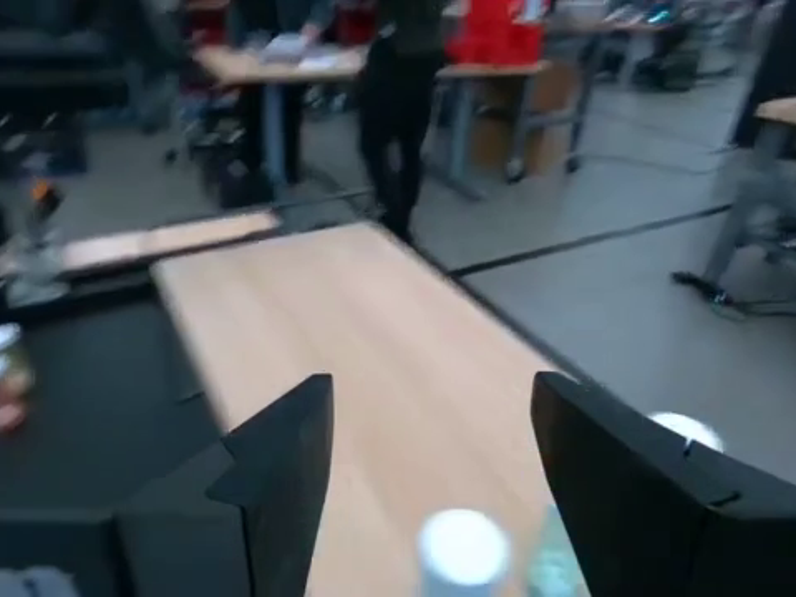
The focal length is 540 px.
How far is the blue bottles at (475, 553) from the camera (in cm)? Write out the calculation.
Physical size ≈ 2.8 cm
Edge pixels: (418, 553), (509, 553)
Size in pixels = 509 - 418 = 91 px
Depth = focal length · physical size / size in pixels = 540 · 2.8 / 91 = 16.6 cm
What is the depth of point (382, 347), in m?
0.349
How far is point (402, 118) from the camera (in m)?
2.510
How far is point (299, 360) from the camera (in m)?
0.334
